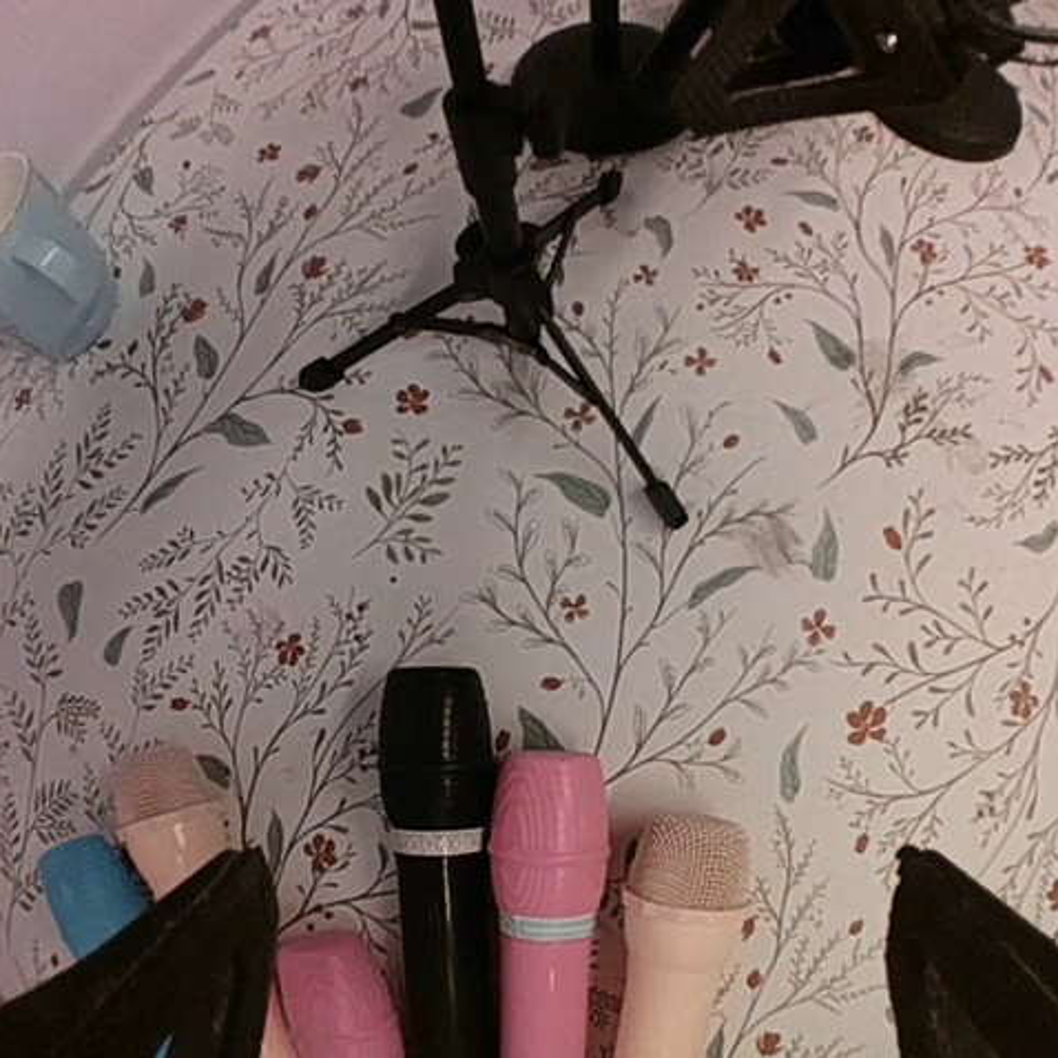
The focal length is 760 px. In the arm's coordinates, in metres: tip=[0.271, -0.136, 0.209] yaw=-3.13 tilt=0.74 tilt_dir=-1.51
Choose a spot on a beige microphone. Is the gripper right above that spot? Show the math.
Beige microphone: pixel (687, 884)
Spot straight below the gripper: (600, 802)
Gap right in the picture ≈ 0.031 m
Gap up in the picture ≈ -0.029 m
Picture right, in the arm's axes = (cos(yaw), sin(yaw)) = (cos(-3.13), sin(-3.13)) = (-1.000, -0.012)
Picture up, in the arm's axes = (-sin(yaw), cos(yaw)) = (0.012, -1.000)
Move = gap right × picture right + gap up × picture up = 0.031 × (-1.000, -0.012) + (-0.029) × (0.012, -1.000) = (-0.031, 0.029) m
Goal = tip + move = (0.271, -0.136) + (-0.031, 0.029) = (0.240, -0.107) m
Length of the move = √((-0.031)² + 0.029²) = 0.042 m
Lined up (within 0.02 m)? 0.042 ≥ 0.02, so no
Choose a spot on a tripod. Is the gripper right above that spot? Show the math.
Tripod: pixel (501, 249)
Spot straight below the gripper: (600, 802)
Gap right in the picture ≈ -0.035 m
Gap up in the picture ≈ 0.201 m
Picture right, in the arm's axes = (cos(yaw), sin(yaw)) = (cos(-3.13), sin(-3.13)) = (-1.000, -0.012)
Picture up, in the arm's axes = (-sin(yaw), cos(yaw)) = (0.012, -1.000)
Move = gap right × picture right + gap up × picture up = -0.035 × (-1.000, -0.012) + 0.201 × (0.012, -1.000) = (0.037, -0.201) m
Goal = tip + move = (0.271, -0.136) + (0.037, -0.201) = (0.308, -0.337) m
Length of the move = √(0.037² + (-0.201)²) = 0.204 m
Lined up (within 0.02 m)? 0.204 ≥ 0.02, so no
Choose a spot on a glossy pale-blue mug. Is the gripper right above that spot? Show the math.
Glossy pale-blue mug: pixel (3, 244)
Spot straight below the gripper: (600, 802)
Gap right in the picture ≈ -0.275 m
Gap up in the picture ≈ 0.224 m
Picture right, in the arm's axes = (cos(yaw), sin(yaw)) = (cos(-3.13), sin(-3.13)) = (-1.000, -0.012)
Picture up, in the arm's axes = (-sin(yaw), cos(yaw)) = (0.012, -1.000)
Move = gap right × picture right + gap up × picture up = -0.275 × (-1.000, -0.012) + 0.224 × (0.012, -1.000) = (0.278, -0.221) m
Goal = tip + move = (0.271, -0.136) + (0.278, -0.221) = (0.549, -0.357) m
Length of the move = √(0.278² + (-0.221)²) = 0.355 m
Lined up (within 0.02 m)? 0.355 ≥ 0.02, so no
